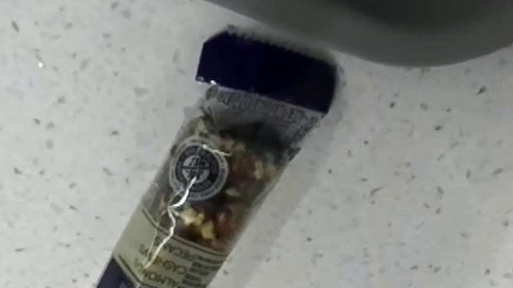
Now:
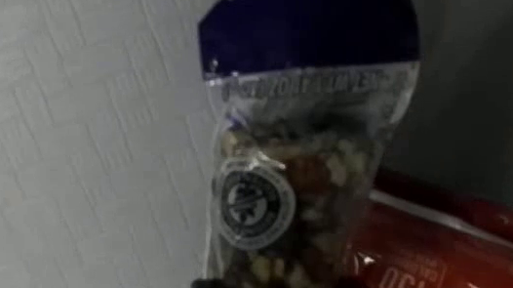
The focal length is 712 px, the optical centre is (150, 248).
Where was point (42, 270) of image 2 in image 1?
out of view
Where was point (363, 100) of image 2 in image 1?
moved
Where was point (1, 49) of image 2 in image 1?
out of view
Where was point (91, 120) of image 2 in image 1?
out of view
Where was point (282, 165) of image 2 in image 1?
moved
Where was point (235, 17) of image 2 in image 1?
moved
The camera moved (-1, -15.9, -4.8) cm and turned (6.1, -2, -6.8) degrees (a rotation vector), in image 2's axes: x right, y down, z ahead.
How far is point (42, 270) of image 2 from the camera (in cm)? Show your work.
Same point in image 1: out of view, so can't triangulate
Depth by eye ≈ 21.3 cm
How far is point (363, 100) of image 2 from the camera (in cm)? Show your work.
Same point in image 1: it moved, so can't triangulate
Depth by eye ≈ 14.4 cm
